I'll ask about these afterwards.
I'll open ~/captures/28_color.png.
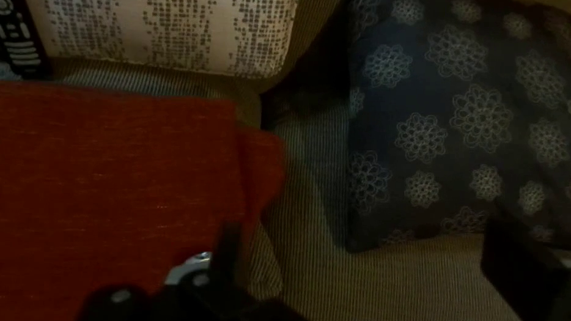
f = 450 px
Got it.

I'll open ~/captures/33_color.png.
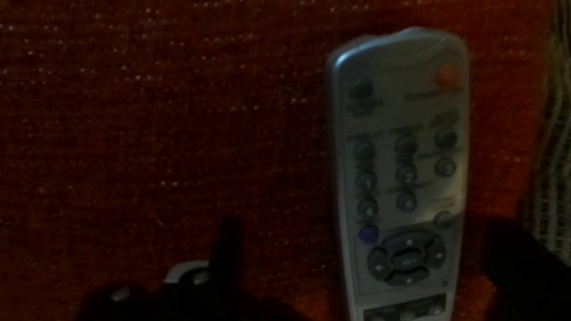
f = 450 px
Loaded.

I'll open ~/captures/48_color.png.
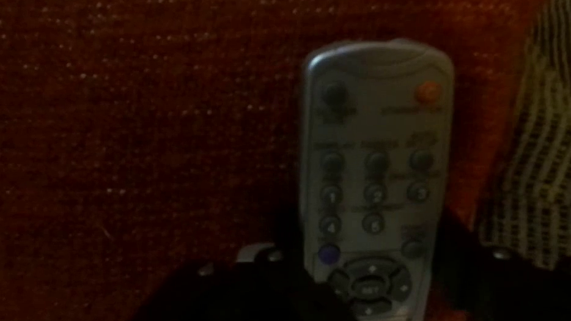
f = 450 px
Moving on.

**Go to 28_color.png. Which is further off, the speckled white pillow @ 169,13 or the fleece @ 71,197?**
speckled white pillow

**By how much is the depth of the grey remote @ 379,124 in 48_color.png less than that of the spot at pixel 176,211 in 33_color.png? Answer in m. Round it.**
0.04

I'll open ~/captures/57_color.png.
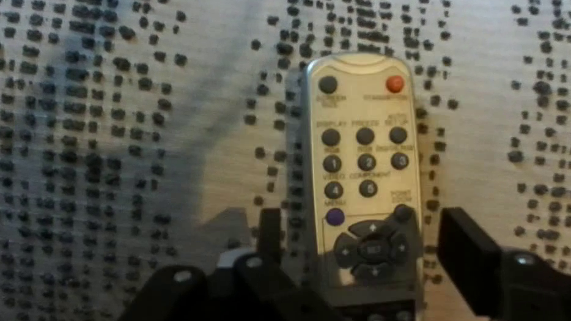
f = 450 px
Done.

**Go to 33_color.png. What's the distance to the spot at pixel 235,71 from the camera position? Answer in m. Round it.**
0.17

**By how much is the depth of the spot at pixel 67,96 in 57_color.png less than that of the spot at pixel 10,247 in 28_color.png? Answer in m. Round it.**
0.30

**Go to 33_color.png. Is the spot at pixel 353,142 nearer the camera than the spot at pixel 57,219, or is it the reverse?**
spot at pixel 353,142

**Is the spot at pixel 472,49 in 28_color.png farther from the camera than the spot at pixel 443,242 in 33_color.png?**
Yes

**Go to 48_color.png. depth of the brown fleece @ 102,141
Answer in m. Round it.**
0.16

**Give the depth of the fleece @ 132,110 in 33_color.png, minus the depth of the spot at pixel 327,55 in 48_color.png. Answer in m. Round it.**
0.04

